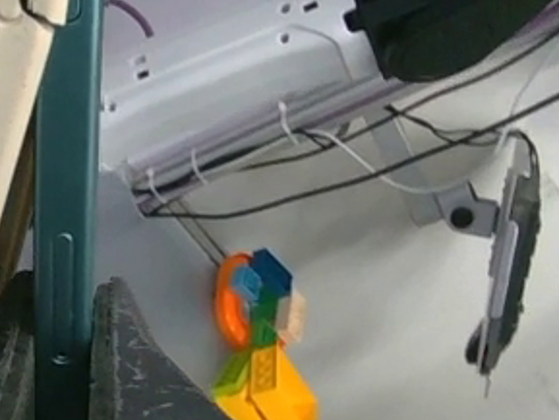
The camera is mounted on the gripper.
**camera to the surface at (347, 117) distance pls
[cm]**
about 85.4 centimeters

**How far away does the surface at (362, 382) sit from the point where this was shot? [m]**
about 1.519 meters

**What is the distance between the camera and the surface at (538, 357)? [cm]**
about 150.0 centimeters

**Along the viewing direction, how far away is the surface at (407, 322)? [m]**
about 1.408 meters

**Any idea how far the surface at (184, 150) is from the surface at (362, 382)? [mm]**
about 762 millimeters

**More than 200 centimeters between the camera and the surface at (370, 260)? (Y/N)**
N

